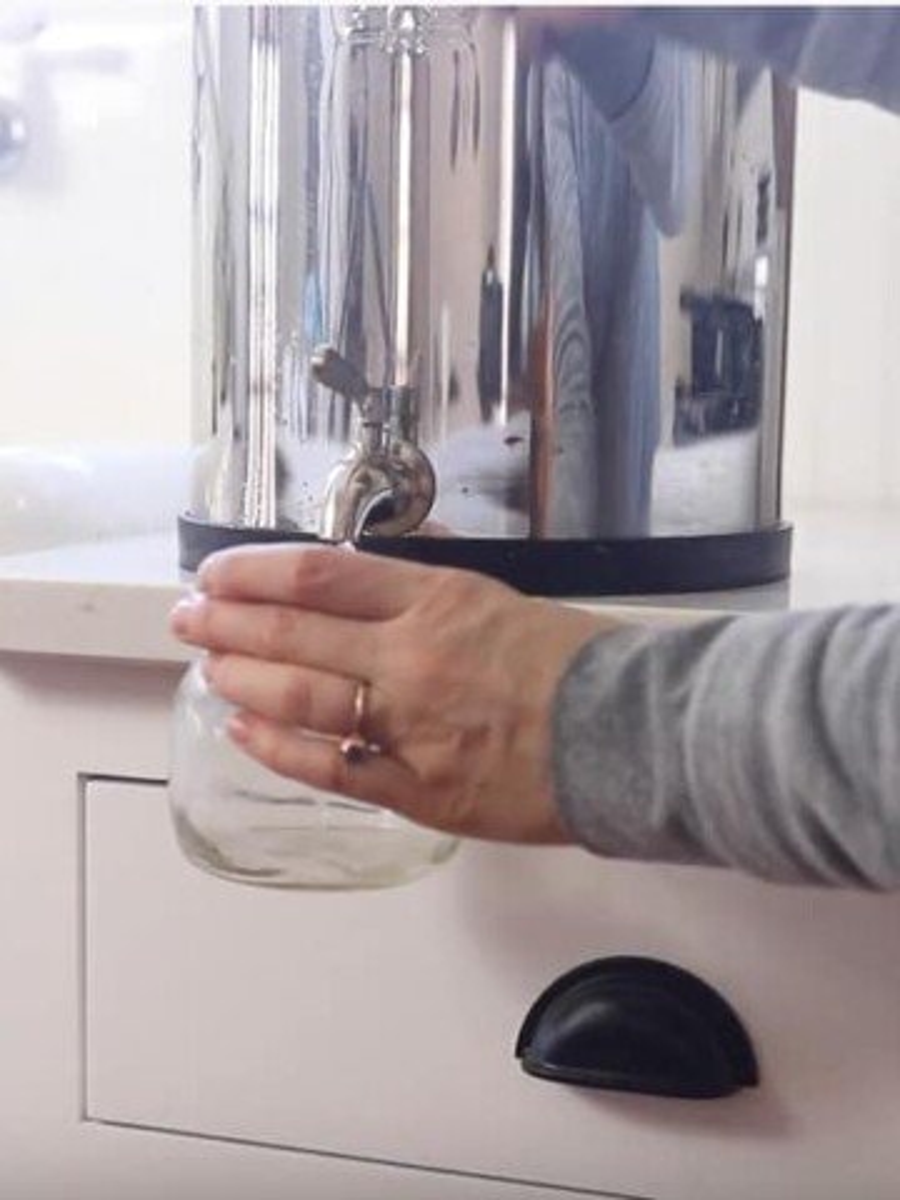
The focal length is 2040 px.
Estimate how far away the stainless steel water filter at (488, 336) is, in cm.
62.9
